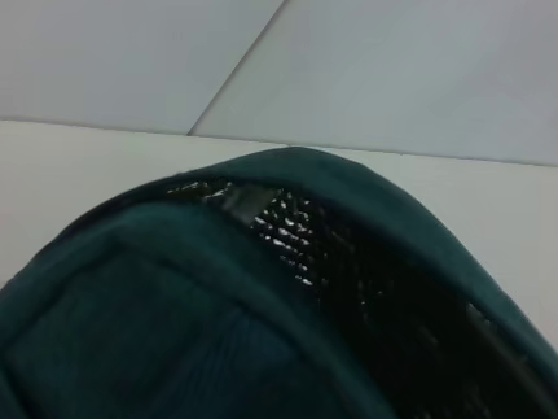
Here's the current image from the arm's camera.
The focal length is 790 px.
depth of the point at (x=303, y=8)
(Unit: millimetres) 450
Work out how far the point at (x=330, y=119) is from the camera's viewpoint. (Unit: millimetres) 563
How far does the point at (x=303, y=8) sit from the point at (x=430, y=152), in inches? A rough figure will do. 10
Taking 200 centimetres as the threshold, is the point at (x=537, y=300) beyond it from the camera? no
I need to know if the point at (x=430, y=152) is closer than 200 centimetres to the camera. yes
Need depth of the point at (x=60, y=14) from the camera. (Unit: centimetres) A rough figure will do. 38
